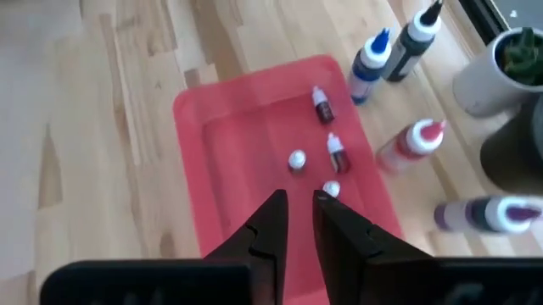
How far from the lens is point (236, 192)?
0.334 m

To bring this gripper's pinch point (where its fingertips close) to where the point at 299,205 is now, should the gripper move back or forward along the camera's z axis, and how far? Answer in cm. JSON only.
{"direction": "forward", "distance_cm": 22.0}

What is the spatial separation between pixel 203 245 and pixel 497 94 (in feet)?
1.155

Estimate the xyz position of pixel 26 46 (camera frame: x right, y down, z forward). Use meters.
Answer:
(-0.370, -0.159, 0.404)

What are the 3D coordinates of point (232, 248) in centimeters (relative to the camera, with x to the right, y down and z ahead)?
(-1.0, 2.1, 6.2)

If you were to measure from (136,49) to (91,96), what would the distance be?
0.091 metres

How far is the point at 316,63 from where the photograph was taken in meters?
0.312

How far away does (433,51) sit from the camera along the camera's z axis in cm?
37.4

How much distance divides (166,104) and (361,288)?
1.193 ft

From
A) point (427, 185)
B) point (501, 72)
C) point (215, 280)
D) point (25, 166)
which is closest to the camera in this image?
point (215, 280)

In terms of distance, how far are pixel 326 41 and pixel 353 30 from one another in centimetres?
4.3

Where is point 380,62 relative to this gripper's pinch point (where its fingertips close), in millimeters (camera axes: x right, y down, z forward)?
(92, -109, 161)

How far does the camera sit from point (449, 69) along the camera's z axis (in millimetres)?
366

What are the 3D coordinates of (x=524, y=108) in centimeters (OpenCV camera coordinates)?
(24.1, -4.4, 26.5)

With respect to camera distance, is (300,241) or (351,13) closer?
(300,241)

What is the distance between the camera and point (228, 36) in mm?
393

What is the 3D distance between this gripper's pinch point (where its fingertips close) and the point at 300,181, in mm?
227

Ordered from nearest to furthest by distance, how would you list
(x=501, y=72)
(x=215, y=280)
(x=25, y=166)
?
(x=215, y=280) < (x=501, y=72) < (x=25, y=166)

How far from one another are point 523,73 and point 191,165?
36.0cm

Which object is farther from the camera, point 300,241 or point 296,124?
point 296,124

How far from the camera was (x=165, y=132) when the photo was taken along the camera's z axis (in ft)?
1.178

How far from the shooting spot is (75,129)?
0.366 meters

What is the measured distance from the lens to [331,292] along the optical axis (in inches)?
3.27

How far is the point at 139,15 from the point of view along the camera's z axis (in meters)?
0.410

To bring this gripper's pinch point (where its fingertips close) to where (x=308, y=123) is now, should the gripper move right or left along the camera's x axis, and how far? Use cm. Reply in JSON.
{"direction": "right", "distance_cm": 3.0}

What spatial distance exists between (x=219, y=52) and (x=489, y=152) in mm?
364

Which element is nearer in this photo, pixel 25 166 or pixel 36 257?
pixel 36 257
